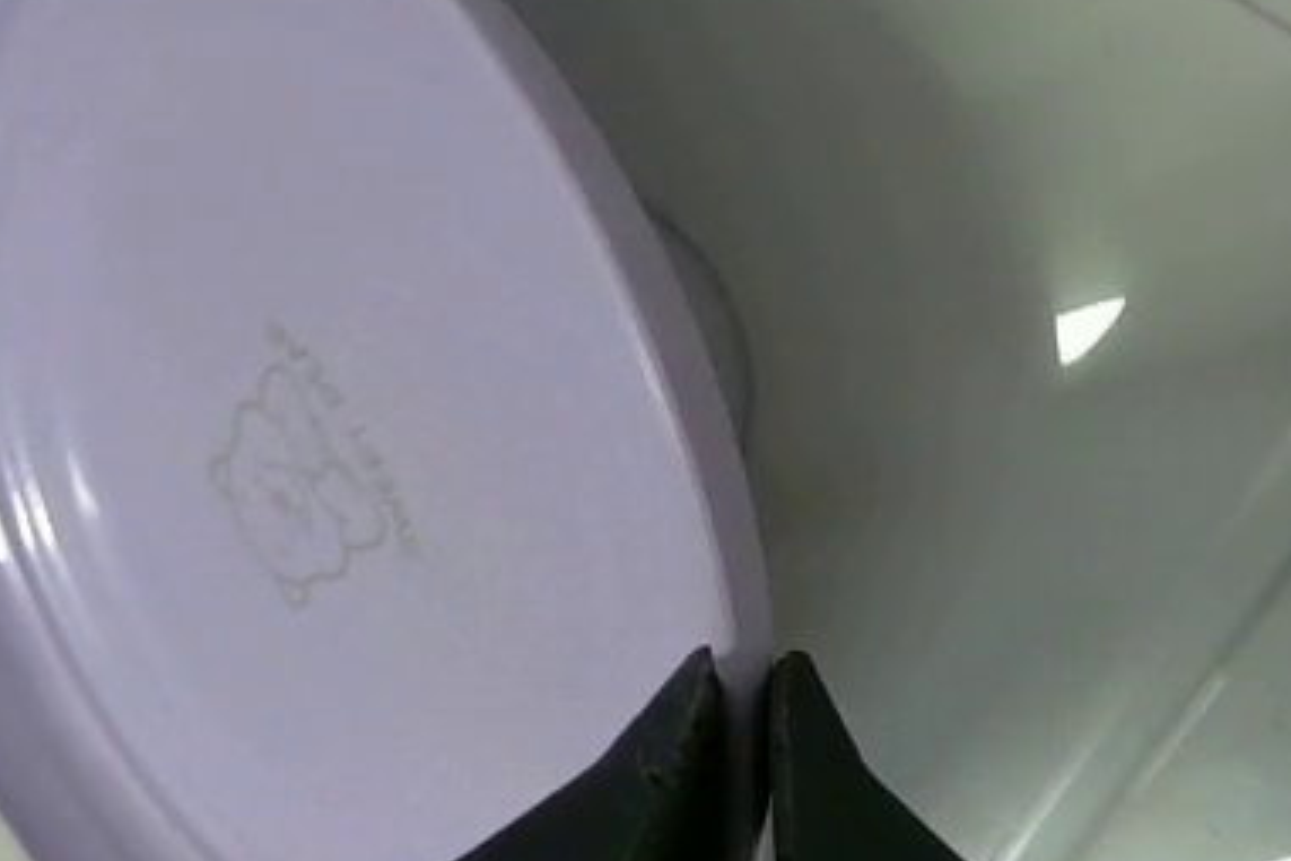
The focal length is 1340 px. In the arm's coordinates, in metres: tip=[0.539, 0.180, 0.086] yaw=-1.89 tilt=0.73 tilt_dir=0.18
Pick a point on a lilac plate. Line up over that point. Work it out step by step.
Lilac plate: at (272, 398)
Where the gripper would land: (921, 546)
Offset right in the picture ≈ -0.084 m
Offset up in the picture ≈ 0.024 m
Picture right, in the arm's axes = (cos(yaw), sin(yaw)) = (cos(-1.89), sin(-1.89)) = (-0.314, -0.949)
Picture up, in the arm's axes = (-sin(yaw), cos(yaw)) = (0.949, -0.314)
Move = offset right · picture right + offset up · picture up = -0.084 · (-0.314, -0.949) + 0.024 · (0.949, -0.314) = (0.049, 0.072) m
Goal = tip + move = (0.539, 0.180) + (0.049, 0.072) = (0.588, 0.252) m
Length of the move = √(0.049² + 0.072²) = 0.087 m
Lined up before the move (within 0.02 m)? 0.087 ≥ 0.02, so no
